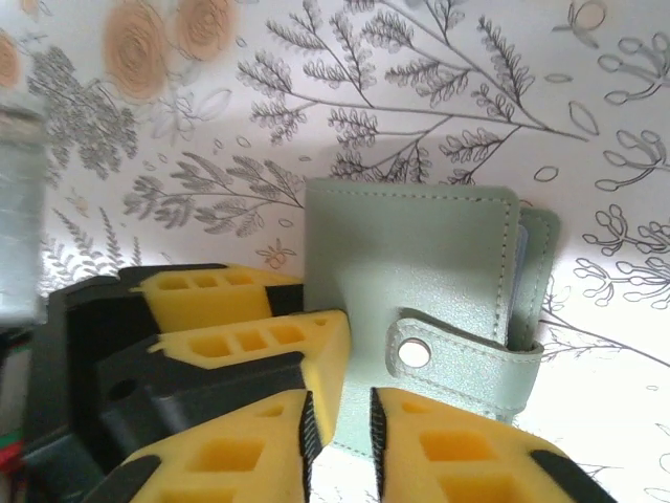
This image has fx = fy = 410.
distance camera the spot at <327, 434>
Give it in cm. 12
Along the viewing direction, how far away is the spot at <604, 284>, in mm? 120
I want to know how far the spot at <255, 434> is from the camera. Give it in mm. 71
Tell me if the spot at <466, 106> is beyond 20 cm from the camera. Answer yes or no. No
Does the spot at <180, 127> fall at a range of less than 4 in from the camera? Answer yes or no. No
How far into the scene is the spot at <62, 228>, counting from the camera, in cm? 24
